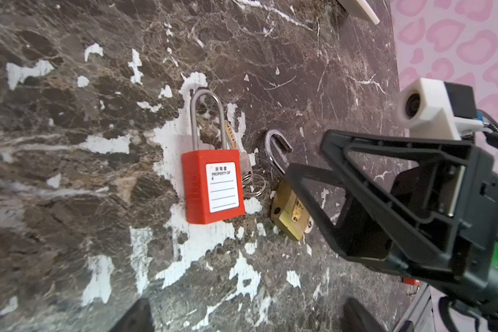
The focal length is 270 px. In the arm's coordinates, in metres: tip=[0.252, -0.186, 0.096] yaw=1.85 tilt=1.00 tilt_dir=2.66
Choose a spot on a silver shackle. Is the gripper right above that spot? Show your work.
Silver shackle: at (202, 91)
Spot straight below the gripper: (125, 277)
Gap right in the picture ~ 0.041 m
Gap up in the picture ~ 0.113 m
Picture right, in the arm's axes = (cos(yaw), sin(yaw)) = (cos(1.85), sin(1.85)) = (-0.276, 0.961)
Picture up, in the arm's axes = (-sin(yaw), cos(yaw)) = (-0.961, -0.276)
Move = gap right * picture right + gap up * picture up = 0.041 * (-0.276, 0.961) + 0.113 * (-0.961, -0.276) = (-0.120, 0.008) m
Goal = tip + move = (0.252, -0.186) + (-0.120, 0.008) = (0.132, -0.178) m
Length of the move = sqrt((-0.120)**2 + 0.008**2) = 0.120 m
Lined up (within 0.02 m)? 0.120 >= 0.02, so no
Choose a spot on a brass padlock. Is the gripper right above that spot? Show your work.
Brass padlock: at (291, 218)
Spot straight below the gripper: (125, 277)
Gap right in the picture ~ 0.142 m
Gap up in the picture ~ 0.029 m
Picture right, in the arm's axes = (cos(yaw), sin(yaw)) = (cos(1.85), sin(1.85)) = (-0.276, 0.961)
Picture up, in the arm's axes = (-sin(yaw), cos(yaw)) = (-0.961, -0.276)
Move = gap right * picture right + gap up * picture up = 0.142 * (-0.276, 0.961) + 0.029 * (-0.961, -0.276) = (-0.067, 0.128) m
Goal = tip + move = (0.252, -0.186) + (-0.067, 0.128) = (0.185, -0.058) m
Length of the move = sqrt((-0.067)**2 + 0.128**2) = 0.144 m
Lined up (within 0.02 m)? 0.144 >= 0.02, so no
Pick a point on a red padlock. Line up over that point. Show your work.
Red padlock: at (210, 167)
Spot straight below the gripper: (125, 277)
Gap right in the picture ~ 0.042 m
Gap up in the picture ~ 0.061 m
Picture right, in the arm's axes = (cos(yaw), sin(yaw)) = (cos(1.85), sin(1.85)) = (-0.276, 0.961)
Picture up, in the arm's axes = (-sin(yaw), cos(yaw)) = (-0.961, -0.276)
Move = gap right * picture right + gap up * picture up = 0.042 * (-0.276, 0.961) + 0.061 * (-0.961, -0.276) = (-0.070, 0.024) m
Goal = tip + move = (0.252, -0.186) + (-0.070, 0.024) = (0.182, -0.162) m
Length of the move = sqrt((-0.070)**2 + 0.024**2) = 0.074 m
Already lined up (within 0.02 m)? 0.074 >= 0.02, so no
